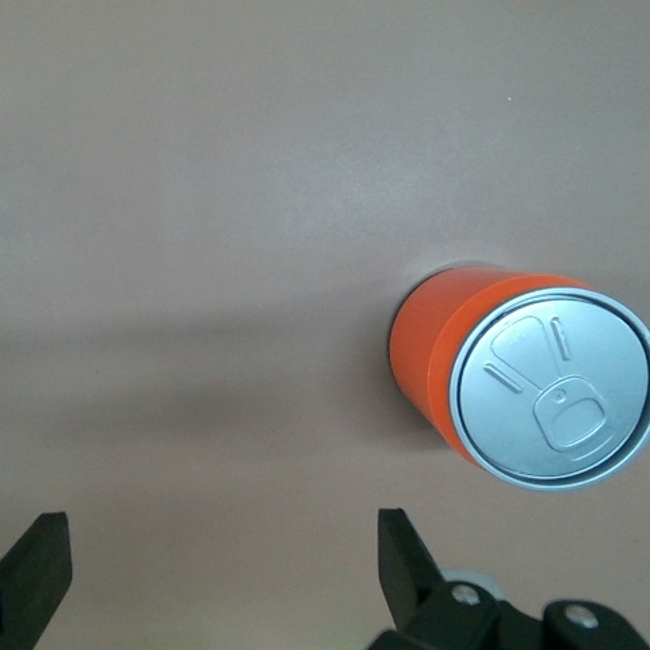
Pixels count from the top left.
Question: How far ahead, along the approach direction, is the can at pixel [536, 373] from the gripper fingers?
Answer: 0.251 m.

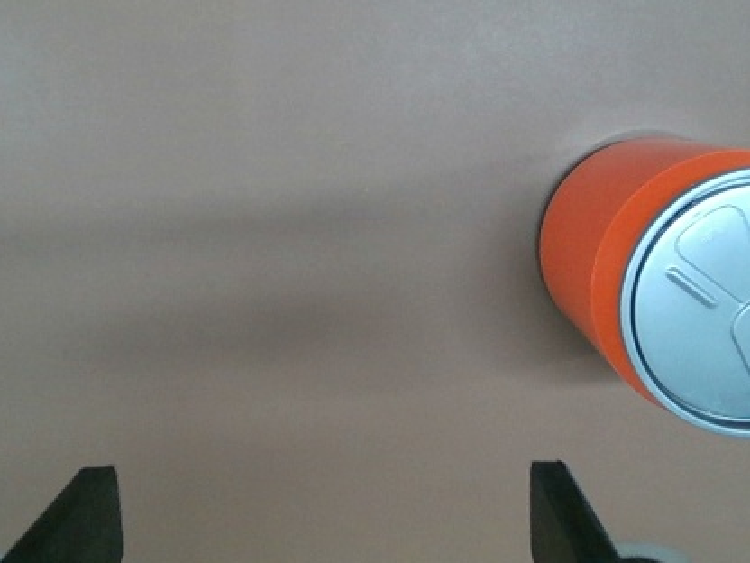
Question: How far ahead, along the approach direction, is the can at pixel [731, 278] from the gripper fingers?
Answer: 0.251 m.

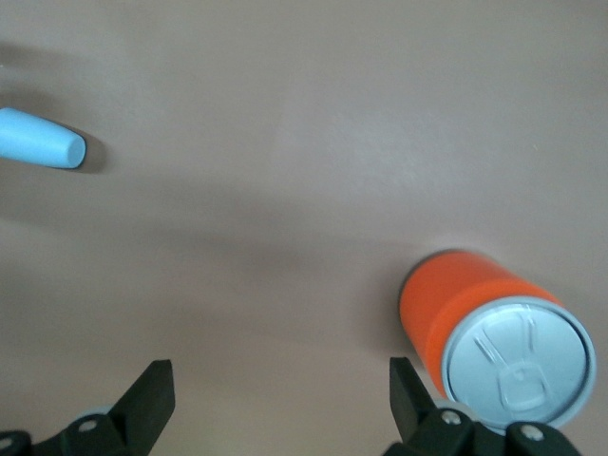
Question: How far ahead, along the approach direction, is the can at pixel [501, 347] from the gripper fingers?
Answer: 0.234 m.

